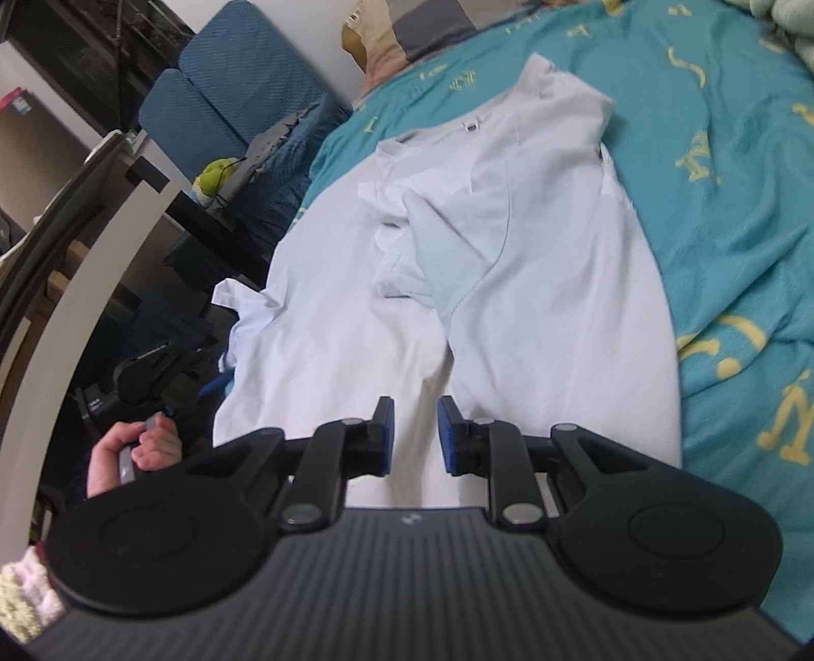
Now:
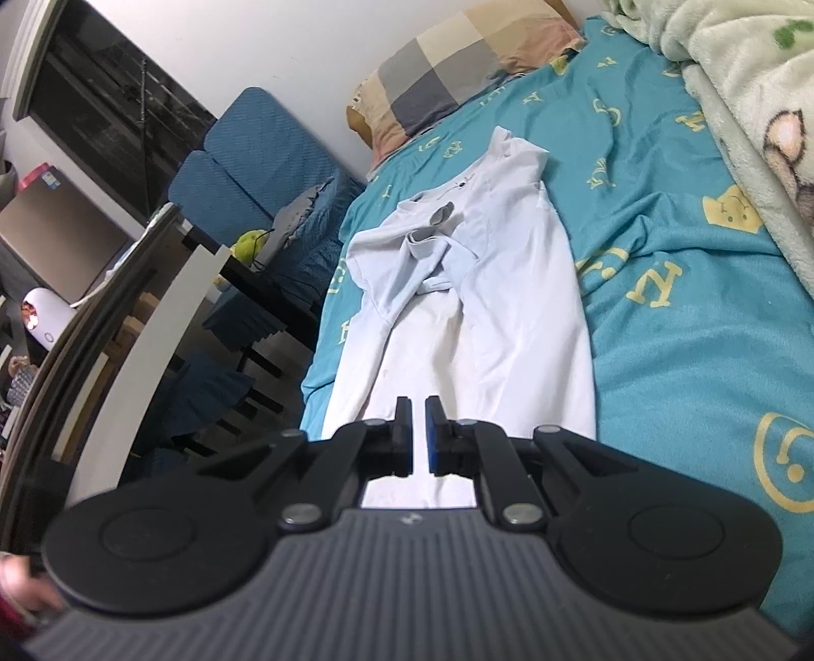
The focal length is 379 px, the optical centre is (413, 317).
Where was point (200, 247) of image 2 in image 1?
[142, 183]
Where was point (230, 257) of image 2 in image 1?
[179, 194]
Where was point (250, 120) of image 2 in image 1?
[231, 35]
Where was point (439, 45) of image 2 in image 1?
out of view
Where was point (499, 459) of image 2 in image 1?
on the gripper
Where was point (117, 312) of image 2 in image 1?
[44, 266]
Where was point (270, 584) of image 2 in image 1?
on the gripper
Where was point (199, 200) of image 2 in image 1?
[169, 123]
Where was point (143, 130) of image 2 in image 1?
[118, 48]
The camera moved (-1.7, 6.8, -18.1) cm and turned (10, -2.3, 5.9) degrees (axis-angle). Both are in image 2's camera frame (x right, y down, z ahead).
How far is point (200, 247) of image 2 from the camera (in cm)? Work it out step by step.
Same point in image 1: (142, 183)
Lens distortion: too large to triangulate
Estimated depth ≈ 84.8 cm
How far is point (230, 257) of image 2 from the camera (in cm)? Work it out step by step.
Same point in image 1: (179, 194)
Lens distortion: too large to triangulate
Estimated depth ≈ 94.2 cm
